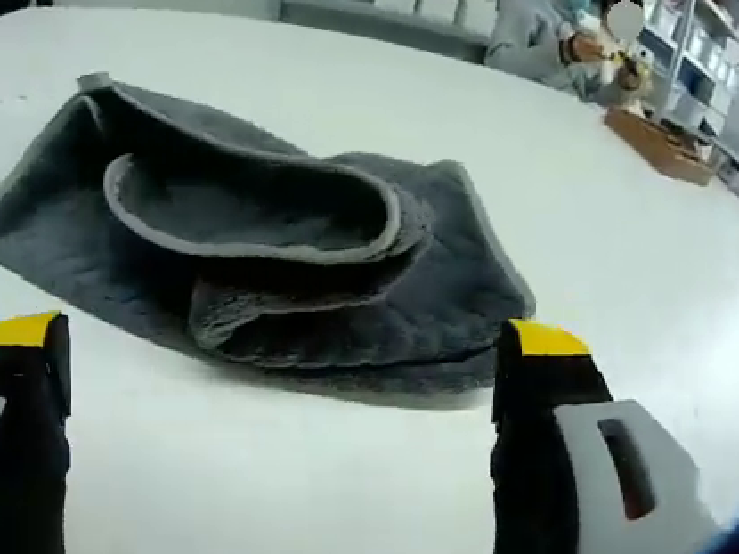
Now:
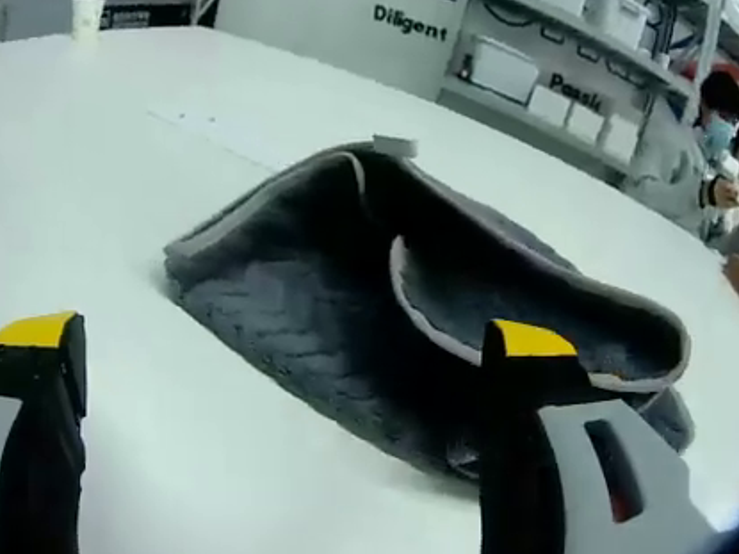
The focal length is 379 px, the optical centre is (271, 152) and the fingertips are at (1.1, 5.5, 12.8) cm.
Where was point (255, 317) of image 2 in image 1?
[43, 253]
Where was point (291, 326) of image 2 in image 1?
[68, 253]
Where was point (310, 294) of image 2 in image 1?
[84, 222]
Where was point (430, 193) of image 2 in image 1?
[143, 109]
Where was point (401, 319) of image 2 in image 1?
[121, 224]
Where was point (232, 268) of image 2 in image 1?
[24, 217]
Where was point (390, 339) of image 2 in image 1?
[134, 245]
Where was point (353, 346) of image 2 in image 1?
[116, 257]
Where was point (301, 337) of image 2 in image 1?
[75, 260]
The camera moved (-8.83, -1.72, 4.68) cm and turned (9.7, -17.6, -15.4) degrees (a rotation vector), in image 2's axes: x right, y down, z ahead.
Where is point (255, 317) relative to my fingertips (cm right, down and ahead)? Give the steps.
Match in image 1: (43, 253)
Lens distortion: too large to triangulate
Estimated depth ≈ 18.3 cm
Right of the camera ≈ -0.8 cm
Down from the camera ≈ 8.6 cm
Offset = (right, down, depth) - fingertips = (-0.8, 8.6, 18.3) - (1.1, 5.5, 12.8) = (-1.9, 3.1, 5.5) cm
Between the fingers? no
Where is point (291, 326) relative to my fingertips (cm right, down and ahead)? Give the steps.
Match in image 1: (68, 253)
Lens distortion: too large to triangulate
Estimated depth ≈ 18.1 cm
Right of the camera ≈ 1.0 cm
Down from the camera ≈ 9.0 cm
Offset = (right, down, depth) - fingertips = (1.0, 9.0, 18.1) - (1.1, 5.5, 12.8) = (-0.1, 3.5, 5.3) cm
Between the fingers? no
